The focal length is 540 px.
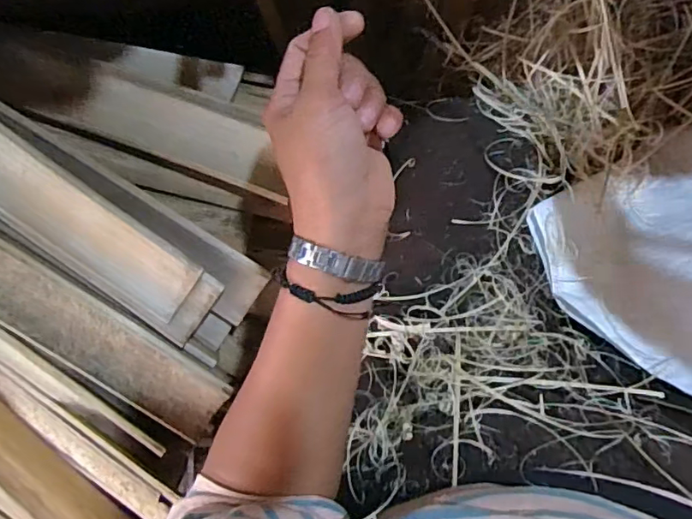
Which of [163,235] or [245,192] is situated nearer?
[163,235]

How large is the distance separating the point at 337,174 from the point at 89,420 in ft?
1.231

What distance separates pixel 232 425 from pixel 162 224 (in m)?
0.193

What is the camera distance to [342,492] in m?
0.389

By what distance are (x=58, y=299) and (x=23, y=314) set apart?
3.8 cm

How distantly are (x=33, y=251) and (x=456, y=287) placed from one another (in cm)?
35.7

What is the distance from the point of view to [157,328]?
18.66 inches

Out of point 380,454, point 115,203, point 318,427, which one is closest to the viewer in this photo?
point 318,427

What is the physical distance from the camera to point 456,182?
481 millimetres

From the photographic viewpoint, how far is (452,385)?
39.7 cm

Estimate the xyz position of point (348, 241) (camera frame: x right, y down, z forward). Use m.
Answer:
(0.000, -0.010, 0.298)

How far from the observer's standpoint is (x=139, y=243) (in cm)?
45.0

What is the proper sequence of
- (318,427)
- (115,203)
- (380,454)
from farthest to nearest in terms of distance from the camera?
(115,203), (380,454), (318,427)

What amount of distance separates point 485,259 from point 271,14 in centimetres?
29.0

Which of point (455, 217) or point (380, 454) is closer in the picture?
point (380, 454)

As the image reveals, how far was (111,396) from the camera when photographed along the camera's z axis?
0.478m

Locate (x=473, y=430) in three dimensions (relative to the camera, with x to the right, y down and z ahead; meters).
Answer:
(0.085, 0.116, 0.371)

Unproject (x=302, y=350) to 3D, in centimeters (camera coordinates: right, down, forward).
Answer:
(-2.6, 5.4, 31.7)

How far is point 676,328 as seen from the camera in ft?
1.496

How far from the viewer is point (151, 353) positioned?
47.9cm

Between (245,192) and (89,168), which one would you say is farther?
(245,192)

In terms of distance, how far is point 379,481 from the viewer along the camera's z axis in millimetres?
374

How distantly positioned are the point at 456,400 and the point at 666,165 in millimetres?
389
